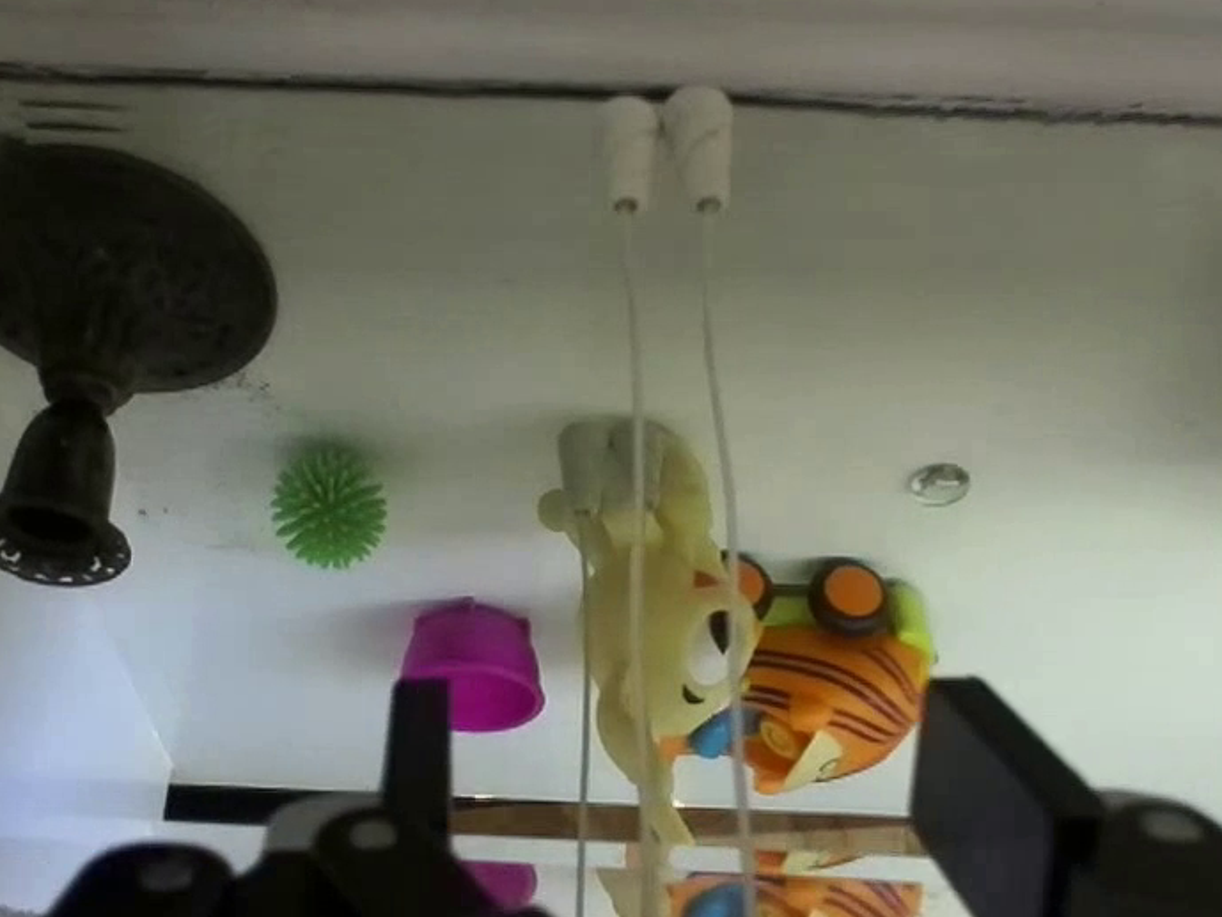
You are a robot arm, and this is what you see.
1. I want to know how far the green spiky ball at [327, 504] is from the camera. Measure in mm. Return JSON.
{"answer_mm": 415}
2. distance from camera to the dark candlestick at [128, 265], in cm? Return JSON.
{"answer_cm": 34}
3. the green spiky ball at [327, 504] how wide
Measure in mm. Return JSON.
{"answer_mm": 38}
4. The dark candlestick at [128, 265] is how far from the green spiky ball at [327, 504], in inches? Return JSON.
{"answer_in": 4}
